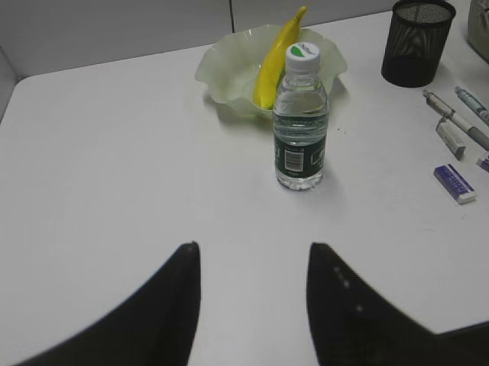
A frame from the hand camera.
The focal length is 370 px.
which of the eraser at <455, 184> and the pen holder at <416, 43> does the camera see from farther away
pen holder

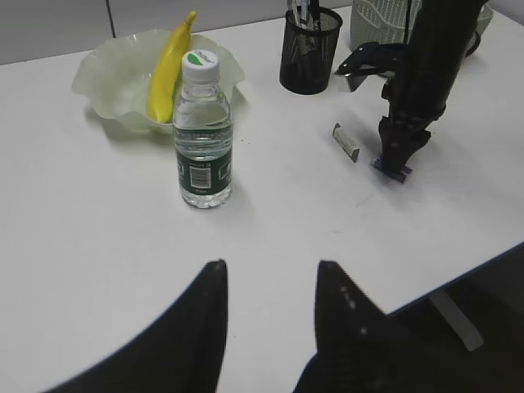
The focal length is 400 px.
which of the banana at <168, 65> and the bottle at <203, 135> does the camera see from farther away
banana

